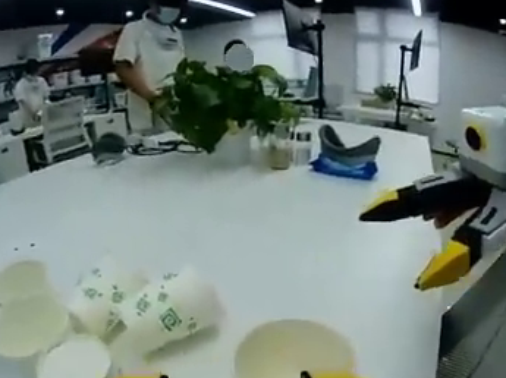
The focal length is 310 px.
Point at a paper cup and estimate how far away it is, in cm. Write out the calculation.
Position in the image: (176, 306)
Opposite edges: (154, 283), (178, 338)
Size in the image = sqrt((178 - 154)**2 + (338 - 283)**2) = 60 px
Physical size ~ 5.4 cm
Distance = focal length * physical size / size in the image = 310 * 5.4 / 60 = 27.9 cm
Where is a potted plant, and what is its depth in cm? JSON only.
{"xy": [206, 104], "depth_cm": 69.5}
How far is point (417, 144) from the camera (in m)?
1.282
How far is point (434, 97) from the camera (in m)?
4.132
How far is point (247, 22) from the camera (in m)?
5.157
